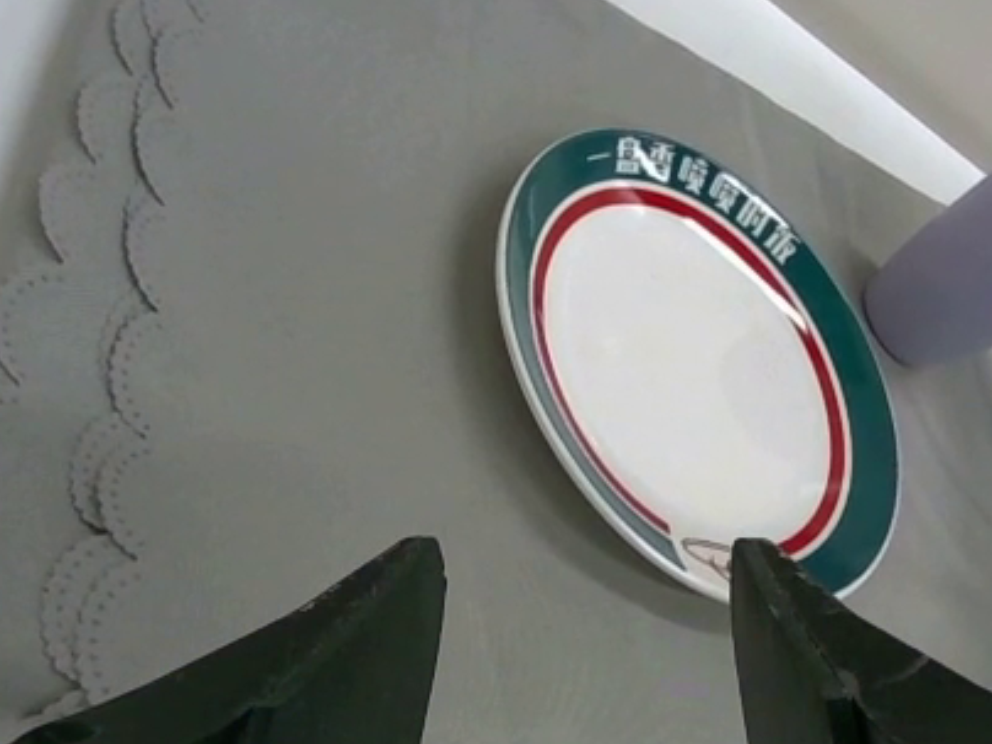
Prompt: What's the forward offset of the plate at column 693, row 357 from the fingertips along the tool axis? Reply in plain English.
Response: The along-axis distance from the fingertips to the plate works out to 187 mm.

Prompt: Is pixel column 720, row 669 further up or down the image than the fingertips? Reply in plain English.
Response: Pixel column 720, row 669 is further down in the image.

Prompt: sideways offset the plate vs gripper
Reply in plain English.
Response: The left-right offset of the plate with respect to the end effector is 29 mm right.

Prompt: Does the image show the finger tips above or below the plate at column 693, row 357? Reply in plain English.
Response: In the image, the finger tips are below the plate at column 693, row 357.

